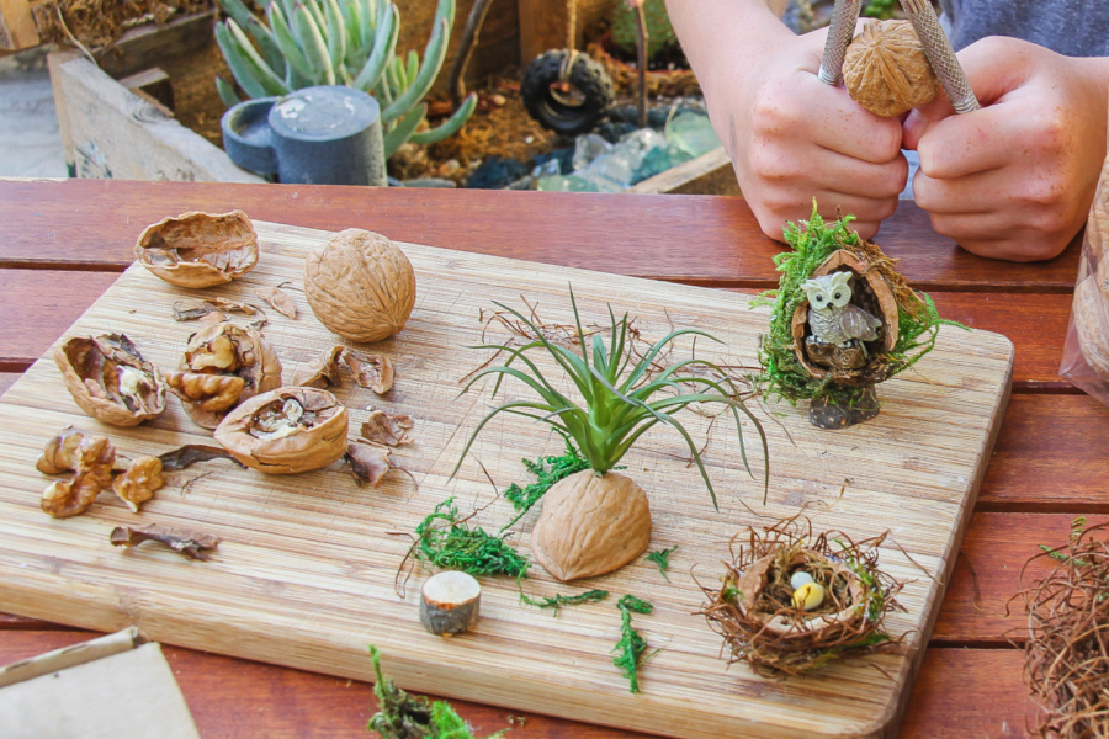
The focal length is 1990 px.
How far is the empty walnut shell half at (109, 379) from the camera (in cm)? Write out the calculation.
Edge pixels: (64, 382), (163, 383)
Real size ~ 3.2 cm
Size in pixels = sqrt((163 - 64)**2 + (383 - 382)**2) = 99 px
Distance = focal length * real size / size in pixels = 1990 * 3.2 / 99 = 64.3 cm
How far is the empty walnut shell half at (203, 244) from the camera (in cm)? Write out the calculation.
Edge pixels: (135, 255), (257, 237)
Real size ~ 4.4 cm
Size in pixels = sqrt((257 - 135)**2 + (255 - 237)**2) = 123 px
Distance = focal length * real size / size in pixels = 1990 * 4.4 / 123 = 71.2 cm
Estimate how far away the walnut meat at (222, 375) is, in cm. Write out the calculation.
Edge pixels: (182, 405), (272, 347)
Real size ~ 3.5 cm
Size in pixels = sqrt((272 - 182)**2 + (405 - 347)**2) = 107 px
Distance = focal length * real size / size in pixels = 1990 * 3.5 / 107 = 65.1 cm
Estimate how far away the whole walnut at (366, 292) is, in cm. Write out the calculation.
Edge pixels: (360, 229), (360, 343)
Real size ~ 3.8 cm
Size in pixels = 343 - 229 = 114 px
Distance = focal length * real size / size in pixels = 1990 * 3.8 / 114 = 66.3 cm
